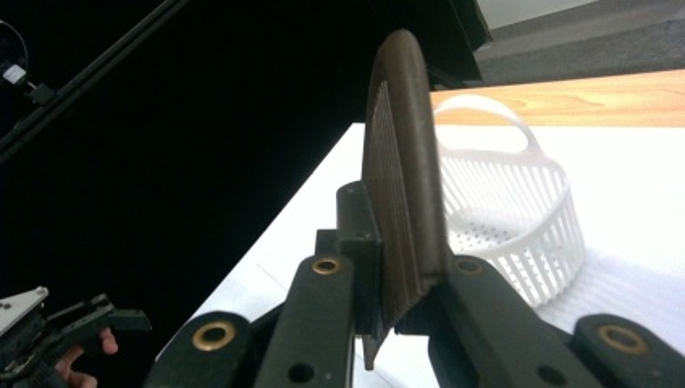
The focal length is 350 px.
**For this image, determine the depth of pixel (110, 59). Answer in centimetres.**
About 94.2 centimeters.

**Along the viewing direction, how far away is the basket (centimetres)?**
About 30.1 centimeters.

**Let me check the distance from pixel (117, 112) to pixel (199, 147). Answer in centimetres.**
About 24.1 centimeters.

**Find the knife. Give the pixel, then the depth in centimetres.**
Not in view.

